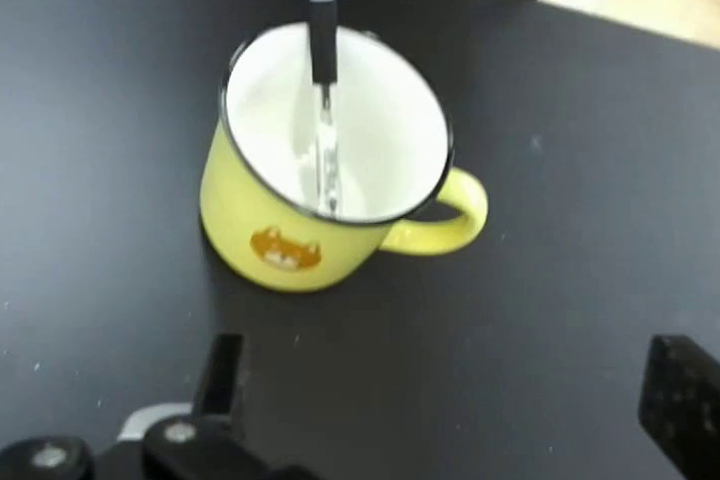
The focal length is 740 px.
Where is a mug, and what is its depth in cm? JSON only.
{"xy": [293, 248], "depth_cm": 29.3}
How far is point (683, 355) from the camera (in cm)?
14.6
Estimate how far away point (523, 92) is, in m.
0.45
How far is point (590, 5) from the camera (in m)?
1.79
